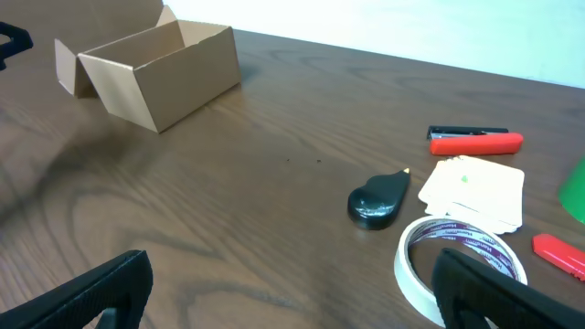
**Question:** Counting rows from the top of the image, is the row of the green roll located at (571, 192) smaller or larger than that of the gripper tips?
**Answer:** Smaller

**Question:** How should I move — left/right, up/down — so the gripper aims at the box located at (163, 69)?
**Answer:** Left: 175 mm, up: 20 mm

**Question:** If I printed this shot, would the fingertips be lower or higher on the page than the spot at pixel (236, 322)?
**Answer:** Higher

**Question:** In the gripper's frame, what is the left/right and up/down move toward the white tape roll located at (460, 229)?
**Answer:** Right: 149 mm, down: 90 mm

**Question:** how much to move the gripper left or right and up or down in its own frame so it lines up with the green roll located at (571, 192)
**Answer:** Right: 272 mm, down: 73 mm

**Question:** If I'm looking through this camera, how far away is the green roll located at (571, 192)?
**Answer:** 285 mm

